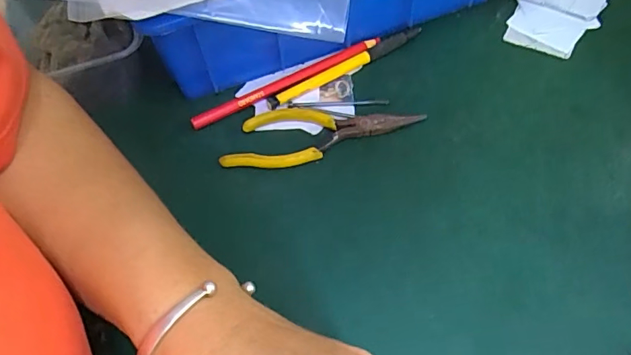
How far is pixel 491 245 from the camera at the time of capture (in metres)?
0.30

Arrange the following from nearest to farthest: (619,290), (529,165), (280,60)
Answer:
(619,290), (529,165), (280,60)

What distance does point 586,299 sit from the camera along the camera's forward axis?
0.917 feet

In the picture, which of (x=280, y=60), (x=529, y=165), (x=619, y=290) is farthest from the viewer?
(x=280, y=60)

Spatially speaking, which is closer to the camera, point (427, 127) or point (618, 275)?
point (618, 275)

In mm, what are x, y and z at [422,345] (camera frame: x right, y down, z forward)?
(60, 95, 271)

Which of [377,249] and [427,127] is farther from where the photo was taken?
[427,127]

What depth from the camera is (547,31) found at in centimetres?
38.7

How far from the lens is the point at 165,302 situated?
0.626 feet

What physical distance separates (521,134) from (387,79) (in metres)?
0.11

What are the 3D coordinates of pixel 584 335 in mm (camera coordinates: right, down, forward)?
(149, 87, 268)

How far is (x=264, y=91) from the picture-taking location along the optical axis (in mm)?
366

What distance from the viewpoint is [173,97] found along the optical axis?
37.0cm

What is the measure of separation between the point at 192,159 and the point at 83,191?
130mm

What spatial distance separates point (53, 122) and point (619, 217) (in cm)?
33.3

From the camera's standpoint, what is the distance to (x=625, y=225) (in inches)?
11.89

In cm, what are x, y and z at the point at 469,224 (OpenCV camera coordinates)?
(9.8, 3.0, 30.6)

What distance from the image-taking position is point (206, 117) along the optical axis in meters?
0.35

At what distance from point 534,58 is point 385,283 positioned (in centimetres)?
22.1

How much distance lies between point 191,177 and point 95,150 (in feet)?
0.33

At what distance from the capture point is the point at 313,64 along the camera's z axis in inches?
14.87

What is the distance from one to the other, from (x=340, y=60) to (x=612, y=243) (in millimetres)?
225

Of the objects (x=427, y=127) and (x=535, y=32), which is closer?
(x=427, y=127)
